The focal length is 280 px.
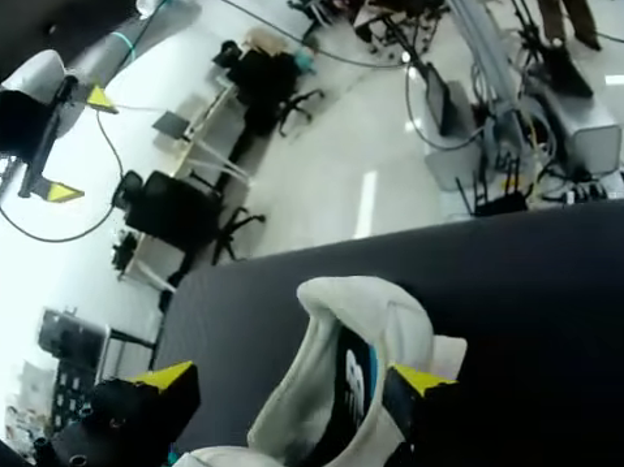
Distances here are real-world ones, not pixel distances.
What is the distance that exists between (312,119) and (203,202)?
1.373 m

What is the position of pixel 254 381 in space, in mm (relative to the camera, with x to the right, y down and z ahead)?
(-69, 182, 297)

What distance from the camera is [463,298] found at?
0.188 m

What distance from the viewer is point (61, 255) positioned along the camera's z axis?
185.4 cm

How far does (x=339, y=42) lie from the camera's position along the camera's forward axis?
3.397 m

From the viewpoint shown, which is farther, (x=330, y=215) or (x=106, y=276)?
(x=106, y=276)

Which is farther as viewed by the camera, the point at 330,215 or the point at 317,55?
the point at 317,55

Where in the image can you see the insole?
[356, 385]

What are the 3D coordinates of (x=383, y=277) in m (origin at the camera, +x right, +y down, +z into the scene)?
(0.068, 0.041, 0.253)

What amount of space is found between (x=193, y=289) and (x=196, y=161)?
7.998 ft

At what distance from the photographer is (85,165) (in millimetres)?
2157

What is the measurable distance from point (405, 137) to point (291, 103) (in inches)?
63.72

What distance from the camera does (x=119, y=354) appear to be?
2.084 m

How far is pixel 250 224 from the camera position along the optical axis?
2.305 metres

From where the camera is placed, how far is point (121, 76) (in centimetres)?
249.7

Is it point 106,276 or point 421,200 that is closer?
point 421,200

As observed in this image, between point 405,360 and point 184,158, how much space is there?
9.215 feet

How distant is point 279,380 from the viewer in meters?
0.272
